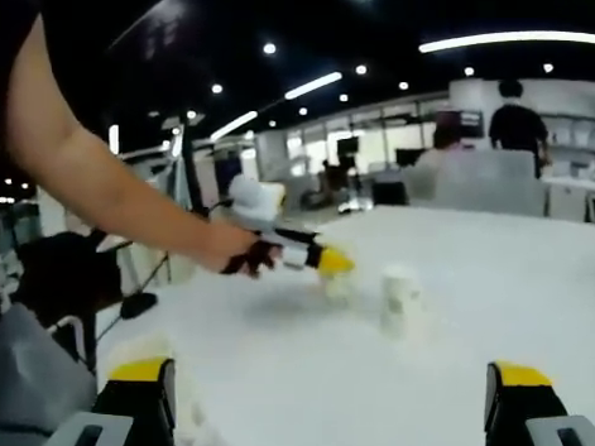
<question>Is the spot at column 164, row 133 less than 94 inches away from where the picture was taken? Return a boolean.</question>
<answer>False</answer>
<question>Is the spot at column 385, row 422 less than 4 inches away from where the picture was taken? Return a boolean.</question>
<answer>False</answer>
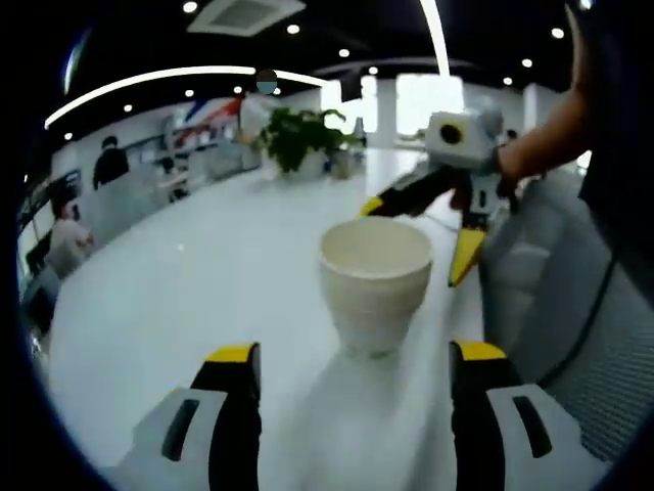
<question>Is the spot at column 205, row 137 less than 350 inches away from where the picture was taken? Return a boolean.</question>
<answer>True</answer>
<question>Is the spot at column 236, row 181 less than 80 inches away from where the picture was taken? Return a boolean.</question>
<answer>True</answer>
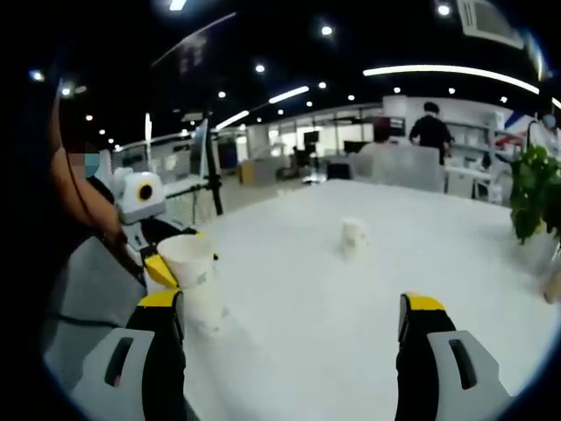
<question>Is the spot at column 169, row 193 less than 30 inches away from where the picture was taken? Return a boolean.</question>
<answer>True</answer>
<question>Is the spot at column 346, row 108 less than 95 inches away from where the picture was taken? Return a boolean.</question>
<answer>False</answer>
